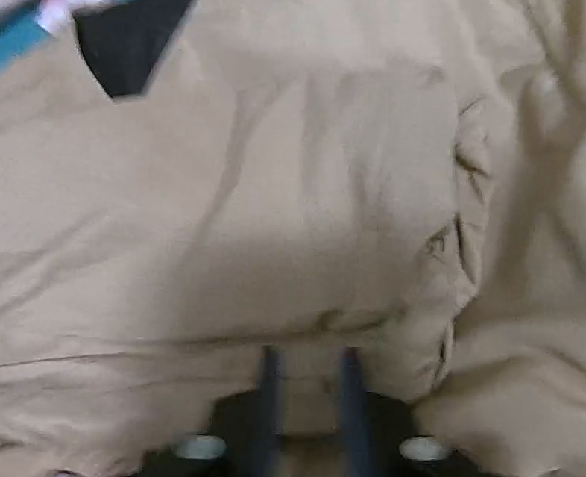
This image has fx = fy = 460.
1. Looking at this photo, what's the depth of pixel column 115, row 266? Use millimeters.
approximately 188 mm
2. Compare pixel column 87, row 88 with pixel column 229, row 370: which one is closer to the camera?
pixel column 229, row 370
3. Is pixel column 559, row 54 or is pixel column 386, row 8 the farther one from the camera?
pixel column 386, row 8
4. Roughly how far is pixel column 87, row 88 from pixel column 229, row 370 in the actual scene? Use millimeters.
approximately 178 mm
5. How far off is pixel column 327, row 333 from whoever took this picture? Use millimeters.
approximately 151 mm
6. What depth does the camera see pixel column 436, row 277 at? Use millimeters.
approximately 133 mm
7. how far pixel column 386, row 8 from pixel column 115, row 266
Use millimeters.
approximately 164 mm
